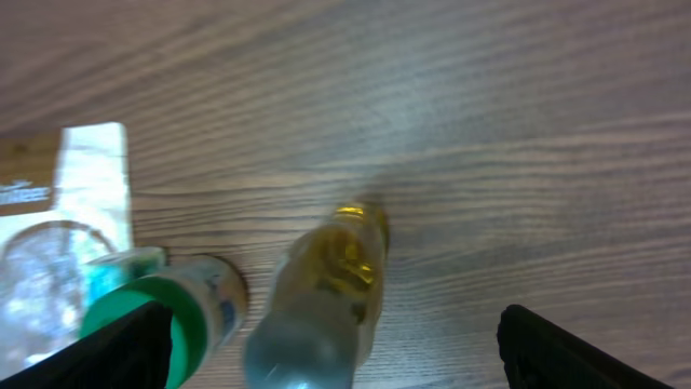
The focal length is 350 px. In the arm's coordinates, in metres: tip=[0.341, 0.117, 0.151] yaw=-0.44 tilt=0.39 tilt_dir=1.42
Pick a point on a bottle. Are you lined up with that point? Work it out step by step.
Bottle: at (308, 346)
Spot straight below the gripper: (344, 313)
Gap right in the image ≈ -0.008 m
Gap up in the image ≈ -0.004 m
Image right, in the arm's axes = (cos(yaw), sin(yaw)) = (cos(-0.44), sin(-0.44)) = (0.905, -0.426)
Image up, in the arm's axes = (-sin(yaw), cos(yaw)) = (0.426, 0.905)
Move = gap right · image right + gap up · image up = -0.008 · (0.905, -0.426) + (-0.004) · (0.426, 0.905) = (-0.009, 0.000) m
Target = tip + move = (0.341, 0.117) + (-0.009, 0.000) = (0.332, 0.117) m
Length of the move = √((-0.009)² + 0.000²) = 0.009 m
Lined up (within 0.02 m)? 0.009 < 0.02, so yes
